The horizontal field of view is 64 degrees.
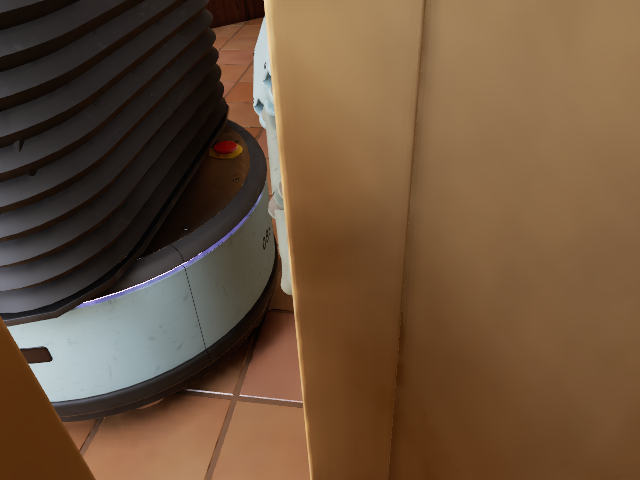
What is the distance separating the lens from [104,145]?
47.1 centimetres

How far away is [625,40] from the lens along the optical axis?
0.178 metres

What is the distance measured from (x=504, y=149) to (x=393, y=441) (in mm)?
194

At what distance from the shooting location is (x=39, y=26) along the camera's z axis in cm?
38.7

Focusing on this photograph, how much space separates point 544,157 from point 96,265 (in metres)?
0.424

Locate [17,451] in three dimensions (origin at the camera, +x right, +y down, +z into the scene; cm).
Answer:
(-8.8, 6.2, 15.0)

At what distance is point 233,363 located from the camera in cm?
73.2

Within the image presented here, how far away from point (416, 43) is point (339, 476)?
0.861 ft

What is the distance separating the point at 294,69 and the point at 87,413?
570mm

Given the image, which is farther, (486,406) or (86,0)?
(86,0)

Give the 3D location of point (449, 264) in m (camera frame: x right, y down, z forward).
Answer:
(0.058, 0.011, 0.229)

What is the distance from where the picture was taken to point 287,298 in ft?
2.741

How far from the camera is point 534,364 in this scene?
11.12 inches

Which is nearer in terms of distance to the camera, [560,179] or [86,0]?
[560,179]

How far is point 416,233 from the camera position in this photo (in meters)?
0.216

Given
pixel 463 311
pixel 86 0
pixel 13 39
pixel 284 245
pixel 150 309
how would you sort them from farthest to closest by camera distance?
pixel 150 309, pixel 86 0, pixel 13 39, pixel 284 245, pixel 463 311

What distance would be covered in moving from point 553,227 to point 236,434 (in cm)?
52.8

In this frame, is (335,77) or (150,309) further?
(150,309)

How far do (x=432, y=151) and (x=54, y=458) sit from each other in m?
0.166

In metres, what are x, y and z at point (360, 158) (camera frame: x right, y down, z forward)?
(0.015, -0.030, 0.188)

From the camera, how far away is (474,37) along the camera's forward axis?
170mm

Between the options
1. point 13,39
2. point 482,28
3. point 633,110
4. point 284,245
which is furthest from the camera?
point 13,39

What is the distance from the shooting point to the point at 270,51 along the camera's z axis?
0.163 meters
